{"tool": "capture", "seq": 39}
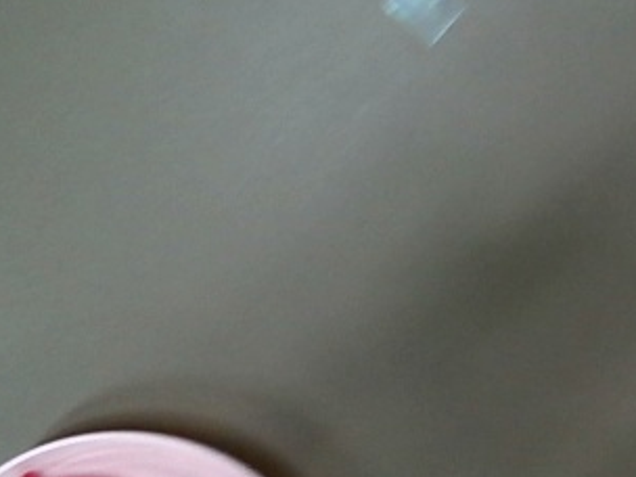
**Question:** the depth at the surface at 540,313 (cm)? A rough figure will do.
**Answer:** The range from the camera to the surface at 540,313 is 39cm.

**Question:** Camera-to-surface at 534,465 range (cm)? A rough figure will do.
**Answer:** The scene depth at the surface at 534,465 is 40cm.

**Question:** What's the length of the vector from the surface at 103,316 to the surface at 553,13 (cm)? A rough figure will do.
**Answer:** The segment joining the surface at 103,316 and the surface at 553,13 has a length of 26cm.

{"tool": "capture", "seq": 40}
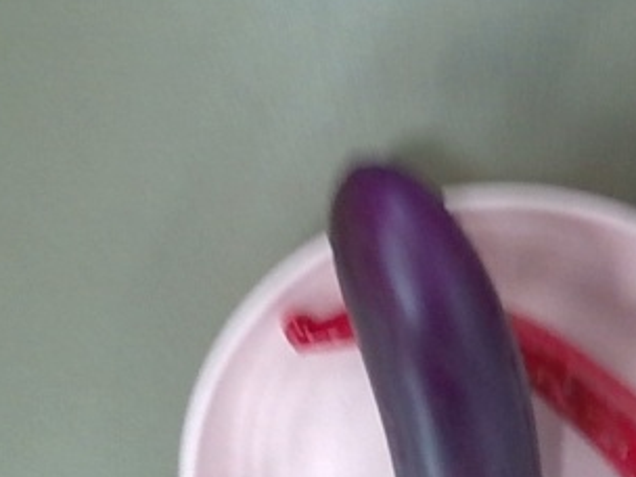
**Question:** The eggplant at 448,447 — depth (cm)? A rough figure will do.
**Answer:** The eggplant at 448,447 is at a depth of 21cm.

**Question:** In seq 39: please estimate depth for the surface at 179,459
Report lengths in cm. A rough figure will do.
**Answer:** The camera sees the surface at 179,459 at a depth of 41cm.

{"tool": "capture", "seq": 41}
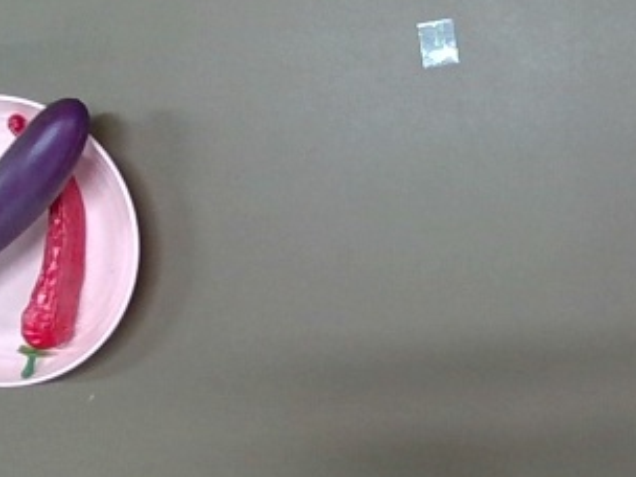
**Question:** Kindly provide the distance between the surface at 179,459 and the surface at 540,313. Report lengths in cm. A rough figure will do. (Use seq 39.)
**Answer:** A straight line from the surface at 179,459 to the surface at 540,313 would be 19cm long.

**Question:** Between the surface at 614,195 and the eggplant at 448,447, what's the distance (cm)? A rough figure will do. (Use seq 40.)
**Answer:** The Euclidean distance from the surface at 614,195 to the eggplant at 448,447 measures 10cm.

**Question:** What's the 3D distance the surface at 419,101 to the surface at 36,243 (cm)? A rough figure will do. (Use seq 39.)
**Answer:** In the real scene, the surface at 419,101 and the surface at 36,243 are separated by 20cm, point to point.

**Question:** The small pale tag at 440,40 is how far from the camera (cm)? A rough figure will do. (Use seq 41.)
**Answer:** The camera sees the small pale tag at 440,40 at a depth of 54cm.

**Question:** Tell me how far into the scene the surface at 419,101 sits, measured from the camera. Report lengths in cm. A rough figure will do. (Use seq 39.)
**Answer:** Seen from the camera, the surface at 419,101 lies at a depth of 38cm.

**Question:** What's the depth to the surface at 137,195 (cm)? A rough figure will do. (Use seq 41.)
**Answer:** The surface at 137,195 lies at roughly 59cm from the camera.

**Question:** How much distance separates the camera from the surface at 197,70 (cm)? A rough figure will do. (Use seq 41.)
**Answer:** The scene depth at the surface at 197,70 is 58cm.

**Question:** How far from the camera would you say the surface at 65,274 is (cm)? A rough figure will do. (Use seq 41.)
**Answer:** From the lens, the surface at 65,274 is about 58cm away.

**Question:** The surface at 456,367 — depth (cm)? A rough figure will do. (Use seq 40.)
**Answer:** The surface at 456,367 sits 20cm from the camera.

